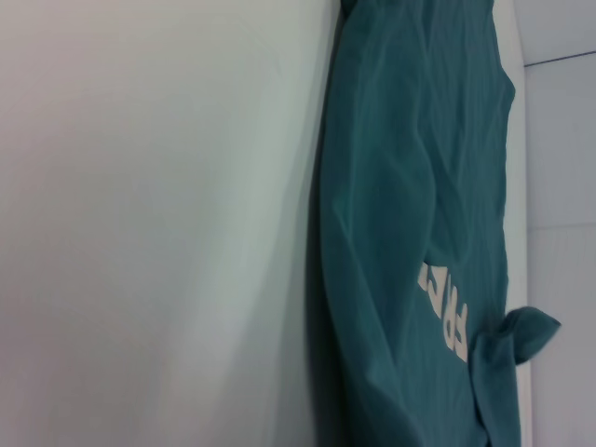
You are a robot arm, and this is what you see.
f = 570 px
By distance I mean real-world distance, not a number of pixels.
As the crow flies, pixel (367, 409) to pixel (510, 426) is 357 millimeters.
Of pixel (575, 43) and pixel (118, 104), the one sitting further away is pixel (575, 43).
The camera is separated from pixel (143, 63) by 142 millimeters.
The 3D distance between pixel (581, 69) and pixel (118, 104) comes to 1179 millimeters.
Subtracting the depth of pixel (510, 426) from that of pixel (581, 69) gives 601 millimeters.
